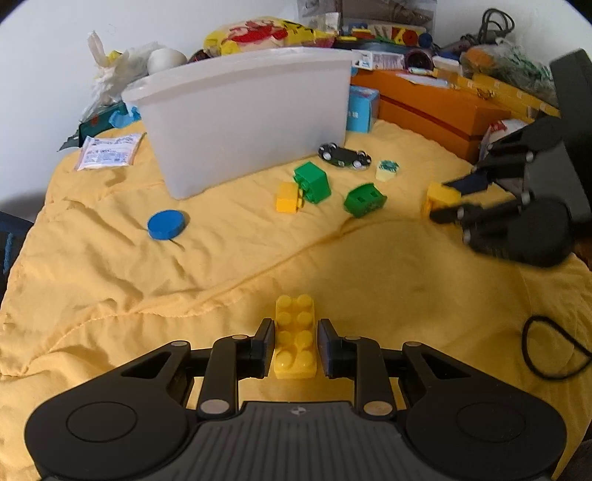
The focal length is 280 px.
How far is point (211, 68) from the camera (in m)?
0.19
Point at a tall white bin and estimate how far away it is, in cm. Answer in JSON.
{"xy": [241, 122], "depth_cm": 25.6}
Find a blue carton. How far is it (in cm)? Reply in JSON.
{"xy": [360, 107], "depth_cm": 37.1}
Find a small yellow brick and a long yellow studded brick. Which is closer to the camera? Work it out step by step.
Small yellow brick: pixel (288, 197), depth ≈ 25.2 cm
Long yellow studded brick: pixel (296, 315), depth ≈ 14.6 cm
Compare the depths: 14.6 < 25.2
Closer: long yellow studded brick
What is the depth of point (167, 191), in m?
0.30
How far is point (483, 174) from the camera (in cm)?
19.5
